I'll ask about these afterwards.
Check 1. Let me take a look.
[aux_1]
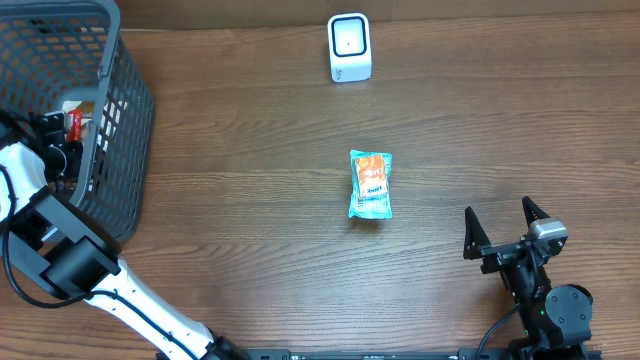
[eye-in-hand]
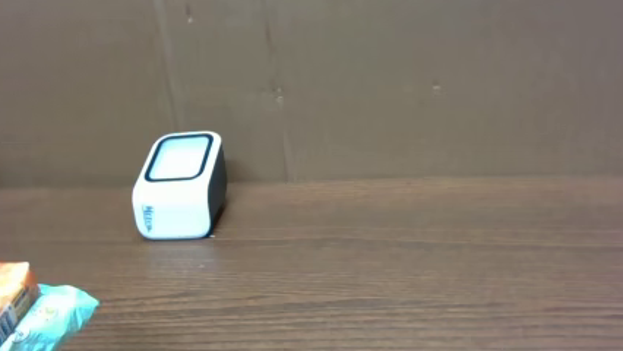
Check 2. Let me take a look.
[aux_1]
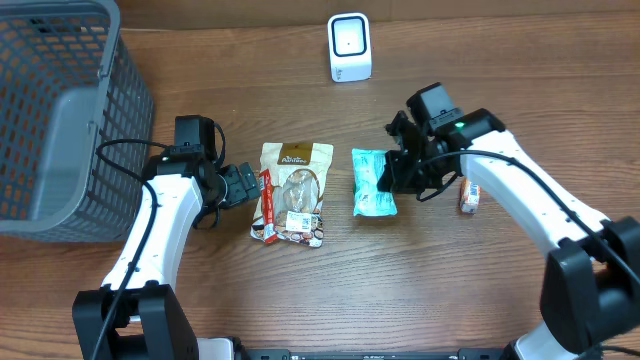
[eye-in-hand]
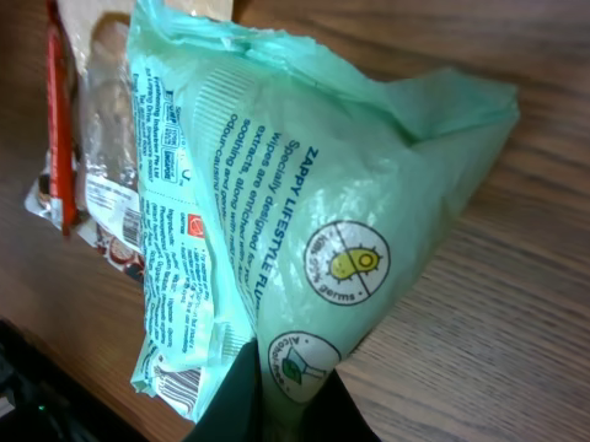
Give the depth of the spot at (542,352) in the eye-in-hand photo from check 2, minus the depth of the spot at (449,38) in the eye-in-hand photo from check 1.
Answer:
-38.9 centimetres
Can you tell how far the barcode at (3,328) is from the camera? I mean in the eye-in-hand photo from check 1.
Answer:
22.0 centimetres
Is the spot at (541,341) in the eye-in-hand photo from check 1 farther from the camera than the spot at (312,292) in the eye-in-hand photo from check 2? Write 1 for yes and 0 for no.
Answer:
1
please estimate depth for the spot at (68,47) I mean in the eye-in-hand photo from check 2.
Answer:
23.7 centimetres
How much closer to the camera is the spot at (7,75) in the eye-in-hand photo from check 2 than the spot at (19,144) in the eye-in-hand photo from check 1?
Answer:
41.2 centimetres
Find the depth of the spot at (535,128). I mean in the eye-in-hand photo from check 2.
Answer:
14.7 centimetres
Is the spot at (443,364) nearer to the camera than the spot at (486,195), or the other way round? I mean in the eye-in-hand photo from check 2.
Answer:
the spot at (486,195)
